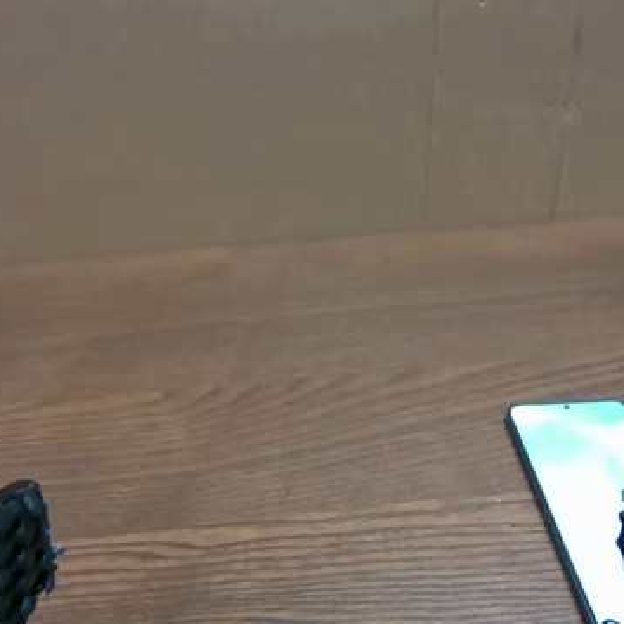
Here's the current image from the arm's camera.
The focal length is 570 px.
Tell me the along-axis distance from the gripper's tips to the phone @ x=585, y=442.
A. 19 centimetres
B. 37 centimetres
A
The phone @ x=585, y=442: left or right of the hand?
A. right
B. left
A
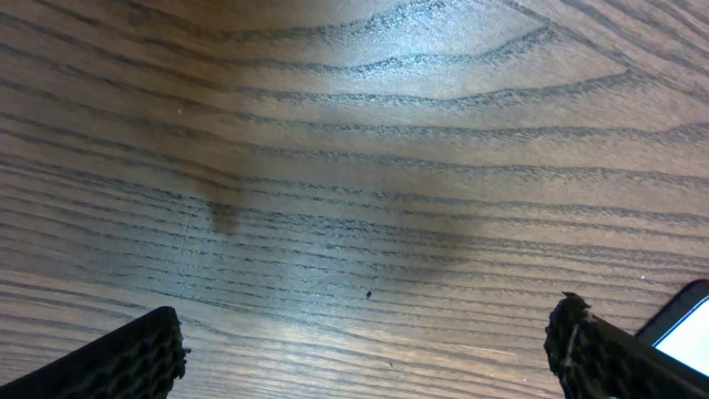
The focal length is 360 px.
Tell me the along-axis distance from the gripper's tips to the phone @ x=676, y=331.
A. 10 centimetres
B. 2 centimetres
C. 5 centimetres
C
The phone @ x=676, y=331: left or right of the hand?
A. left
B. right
B
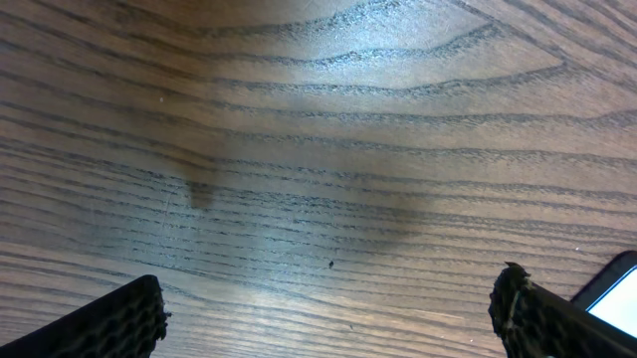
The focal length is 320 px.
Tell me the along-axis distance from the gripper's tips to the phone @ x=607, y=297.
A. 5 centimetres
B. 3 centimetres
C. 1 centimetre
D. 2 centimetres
A
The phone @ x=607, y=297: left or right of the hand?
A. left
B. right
B
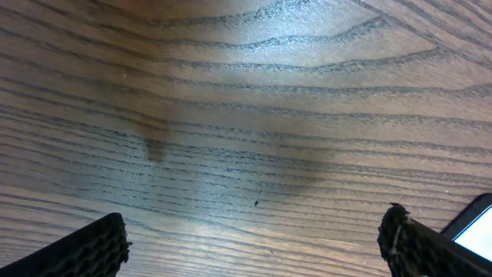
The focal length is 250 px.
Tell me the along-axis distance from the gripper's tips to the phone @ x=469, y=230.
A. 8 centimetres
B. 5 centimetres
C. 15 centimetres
B
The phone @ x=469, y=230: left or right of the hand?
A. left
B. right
B
